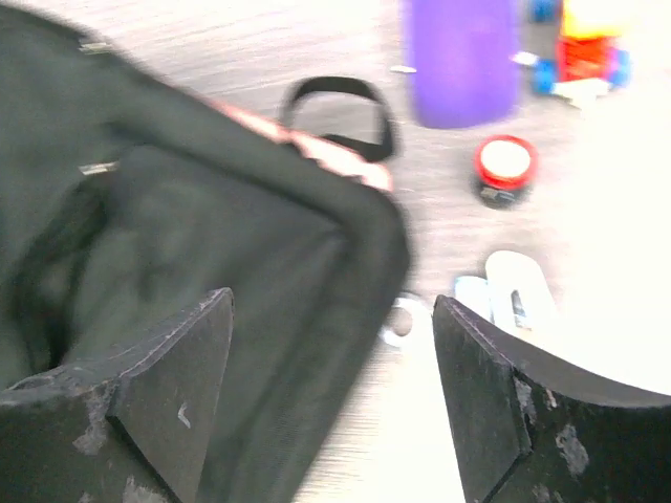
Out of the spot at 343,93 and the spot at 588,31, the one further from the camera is the spot at 343,93.
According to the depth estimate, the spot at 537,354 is 95 millimeters from the camera.
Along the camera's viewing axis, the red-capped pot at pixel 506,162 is 302 millimeters out.
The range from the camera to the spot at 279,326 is 277 millimeters.
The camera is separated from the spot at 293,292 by 272 millimeters.
